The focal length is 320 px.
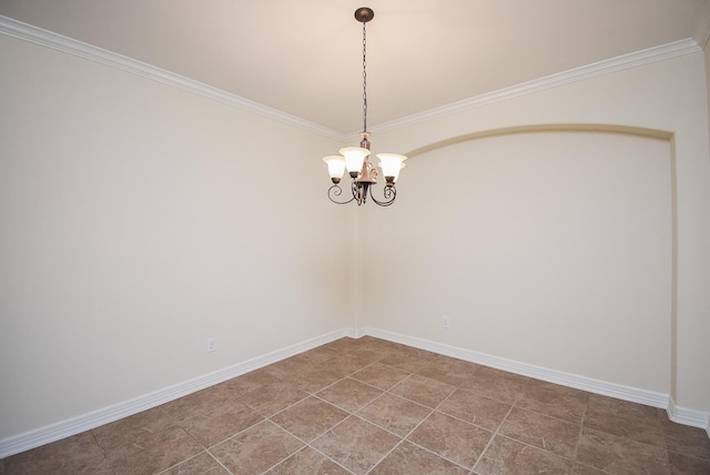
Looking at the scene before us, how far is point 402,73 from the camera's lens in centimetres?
270

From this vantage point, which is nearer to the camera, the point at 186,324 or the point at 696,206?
the point at 696,206

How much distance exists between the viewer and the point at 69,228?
222cm

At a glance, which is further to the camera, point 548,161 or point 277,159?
point 277,159

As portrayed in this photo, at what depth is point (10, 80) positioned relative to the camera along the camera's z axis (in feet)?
6.66

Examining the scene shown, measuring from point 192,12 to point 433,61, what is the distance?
1700mm

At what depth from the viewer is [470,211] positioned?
3.47 m

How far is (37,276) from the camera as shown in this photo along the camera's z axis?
2.10m

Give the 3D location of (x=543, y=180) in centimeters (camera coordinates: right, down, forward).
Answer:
(178, -54, 302)

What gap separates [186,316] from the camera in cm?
280

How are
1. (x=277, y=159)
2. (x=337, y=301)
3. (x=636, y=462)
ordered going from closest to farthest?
(x=636, y=462)
(x=277, y=159)
(x=337, y=301)

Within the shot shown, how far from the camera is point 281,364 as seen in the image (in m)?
3.43

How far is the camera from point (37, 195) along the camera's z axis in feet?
6.92

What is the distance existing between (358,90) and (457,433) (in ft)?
9.63

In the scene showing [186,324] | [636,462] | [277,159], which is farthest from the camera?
[277,159]

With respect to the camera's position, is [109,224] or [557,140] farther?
[557,140]

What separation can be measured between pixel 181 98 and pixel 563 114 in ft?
10.8

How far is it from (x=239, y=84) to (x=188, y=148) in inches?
28.6

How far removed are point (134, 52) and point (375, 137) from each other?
8.44 feet

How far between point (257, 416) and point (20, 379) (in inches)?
60.1

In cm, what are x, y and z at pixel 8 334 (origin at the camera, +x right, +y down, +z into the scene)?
(-218, 61, 201)

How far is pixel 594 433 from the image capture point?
7.23 ft

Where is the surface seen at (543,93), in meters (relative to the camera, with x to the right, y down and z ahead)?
(1.67, -1.28, 2.84)
